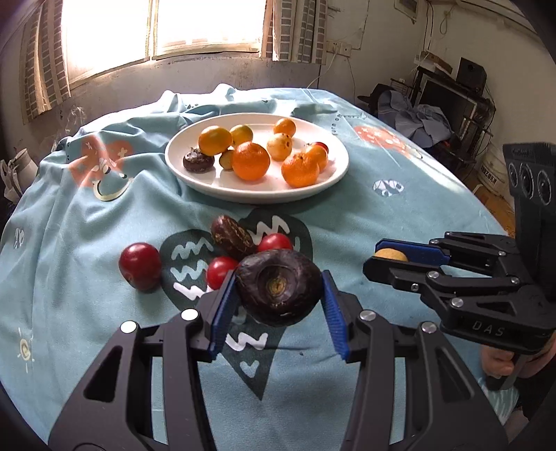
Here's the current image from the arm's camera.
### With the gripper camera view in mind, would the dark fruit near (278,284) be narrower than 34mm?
no

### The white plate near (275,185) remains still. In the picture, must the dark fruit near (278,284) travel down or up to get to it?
up

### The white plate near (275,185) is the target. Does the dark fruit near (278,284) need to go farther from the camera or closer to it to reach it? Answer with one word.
farther

